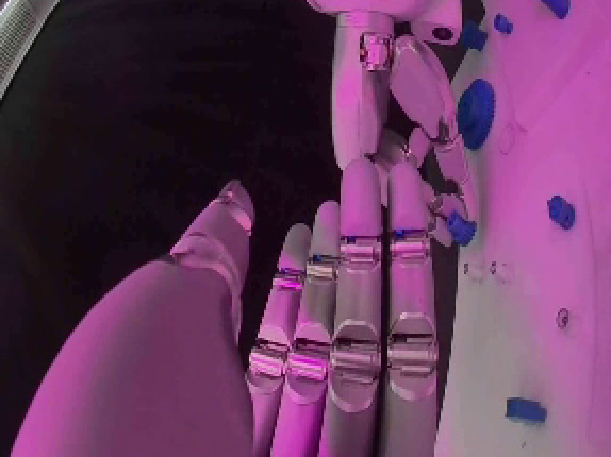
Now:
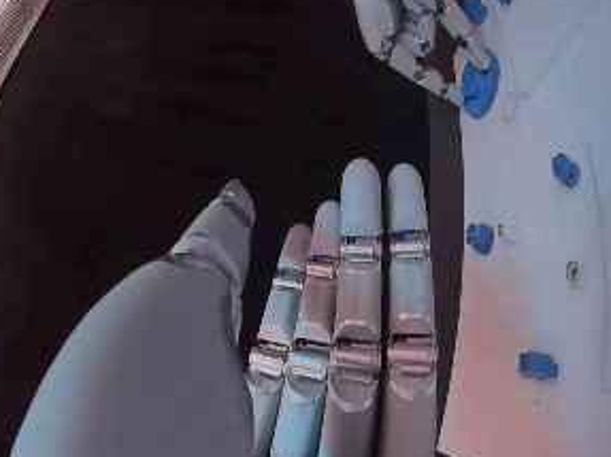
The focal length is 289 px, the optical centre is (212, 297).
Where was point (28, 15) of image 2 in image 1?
[31, 24]
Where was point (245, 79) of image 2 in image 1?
[244, 95]
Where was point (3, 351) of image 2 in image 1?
[0, 361]
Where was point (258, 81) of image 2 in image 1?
[257, 98]
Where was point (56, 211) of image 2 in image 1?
[54, 223]
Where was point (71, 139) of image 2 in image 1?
[70, 151]
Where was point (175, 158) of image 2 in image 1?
[172, 174]
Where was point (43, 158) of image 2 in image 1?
[42, 169]
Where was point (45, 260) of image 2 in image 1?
[43, 272]
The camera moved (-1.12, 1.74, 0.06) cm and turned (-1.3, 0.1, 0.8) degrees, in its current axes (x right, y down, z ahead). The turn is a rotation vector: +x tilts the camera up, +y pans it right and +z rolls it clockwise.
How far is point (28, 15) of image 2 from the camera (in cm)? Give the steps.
In image 1: (31, 24)
Lens distortion: too large to triangulate
Estimated depth ≈ 100.4 cm
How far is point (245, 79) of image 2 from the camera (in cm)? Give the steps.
In image 1: (244, 95)
Lens distortion: too large to triangulate
Estimated depth ≈ 67.6 cm
